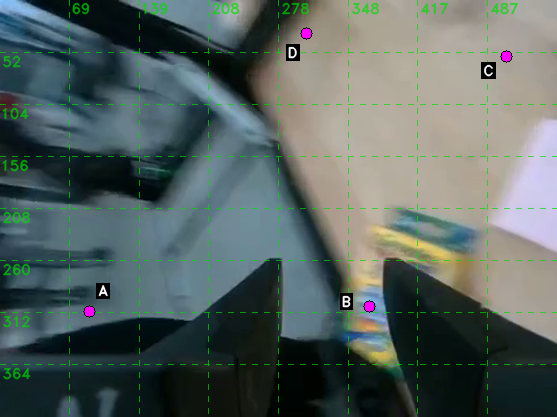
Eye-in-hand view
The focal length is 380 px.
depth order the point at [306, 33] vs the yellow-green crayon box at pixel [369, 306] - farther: The point at [306, 33]
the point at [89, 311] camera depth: 129 inches
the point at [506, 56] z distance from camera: 10 inches
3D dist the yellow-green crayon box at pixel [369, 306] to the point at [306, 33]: 13 inches
